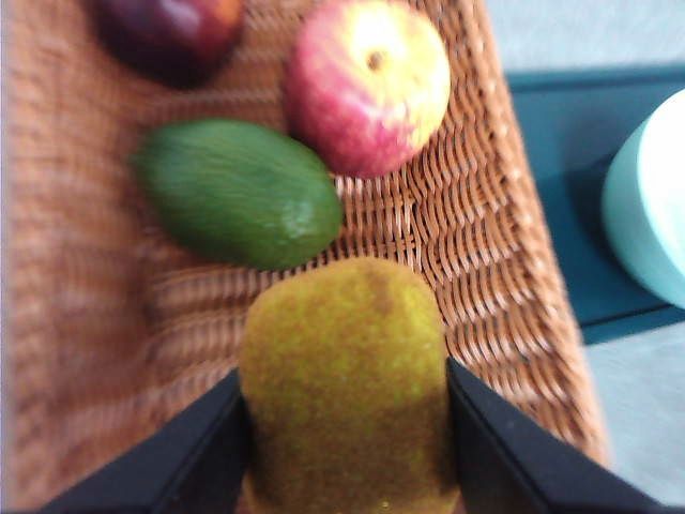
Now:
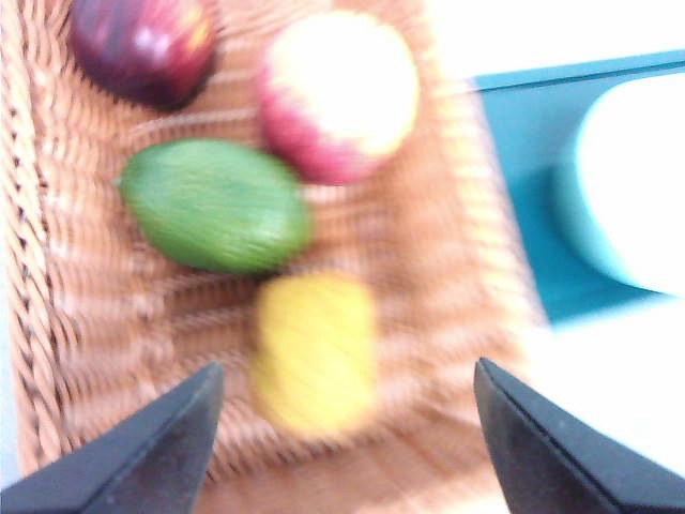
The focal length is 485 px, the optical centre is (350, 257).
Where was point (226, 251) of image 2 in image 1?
[247, 244]
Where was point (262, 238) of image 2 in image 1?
[291, 230]
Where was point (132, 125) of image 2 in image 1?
[146, 99]
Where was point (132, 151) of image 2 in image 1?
[146, 127]
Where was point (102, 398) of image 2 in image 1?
[100, 403]
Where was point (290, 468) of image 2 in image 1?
hidden
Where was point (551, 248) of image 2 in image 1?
[587, 260]
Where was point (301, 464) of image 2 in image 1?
hidden
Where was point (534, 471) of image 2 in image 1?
on the gripper
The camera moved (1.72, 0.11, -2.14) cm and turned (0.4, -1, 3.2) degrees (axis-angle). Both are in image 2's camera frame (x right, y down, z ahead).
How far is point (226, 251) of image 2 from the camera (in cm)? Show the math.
In image 1: (247, 244)
Lens distortion: small
With the camera's turn undone = (247, 244) rotated by (-0.4, 1, -3.2) degrees = (255, 253)
Shift in x = 255 - 226 = 29 px
Pixels from centre = 255 - 350 = -95 px
Depth = (focal length * move right - pixels from centre * move ahead) / shift = (485 * 1.72 - (-95) * (-2.14)) / 29 = (834.2 - 203.3) / 29 = 630.9 / 29 = 21.8 cm
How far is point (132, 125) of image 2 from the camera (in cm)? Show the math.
In image 1: (146, 99)
Lens distortion: small
With the camera's turn undone = (146, 99) rotated by (-0.4, 1, -3.2) degrees = (148, 115)
Shift in x = 148 - 132 = 16 px
Pixels from centre = 148 - 350 = -202 px
Depth = (focal length * move right - pixels from centre * move ahead) / shift = (485 * 1.72 - (-202) * (-2.14)) / 16 = (834.2 - 432.28) / 16 = 401.92 / 16 = 25.1 cm
